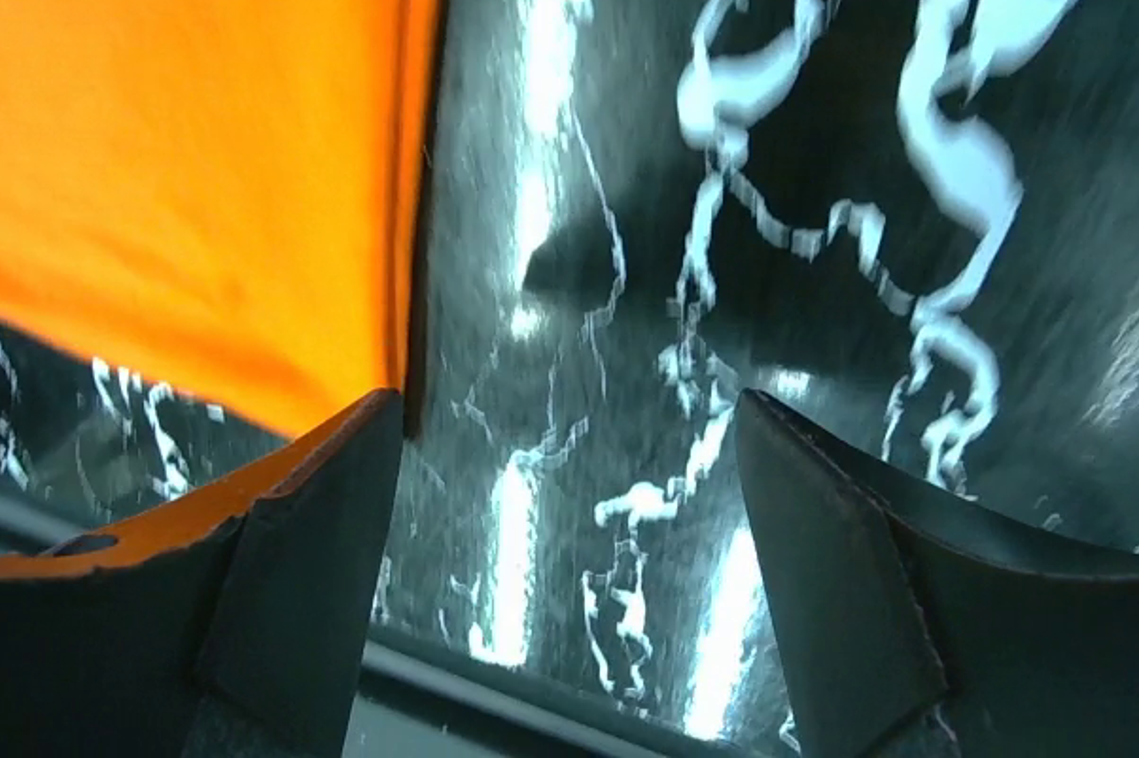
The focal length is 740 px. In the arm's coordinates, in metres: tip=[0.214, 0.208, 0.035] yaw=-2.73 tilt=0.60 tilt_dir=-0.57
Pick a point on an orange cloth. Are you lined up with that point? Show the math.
Orange cloth: pixel (199, 29)
Where the gripper would land if lowered vertically: (609, 353)
Error right in the picture ≈ -0.089 m
Error up in the picture ≈ 0.072 m
Picture right, in the arm's axes = (cos(yaw), sin(yaw)) = (cos(-2.73), sin(-2.73)) = (-0.916, -0.400)
Picture up, in the arm's axes = (-sin(yaw), cos(yaw)) = (0.400, -0.916)
Move = error right × picture right + error up × picture up = -0.089 × (-0.916, -0.400) + 0.072 × (0.400, -0.916) = (0.110, -0.030) m
Goal = tip + move = (0.214, 0.208) + (0.110, -0.030) = (0.324, 0.178) m
Length of the move = √(0.110² + (-0.030)²) = 0.114 m
Lined up (within 0.02 m)? 0.114 ≥ 0.02, so no
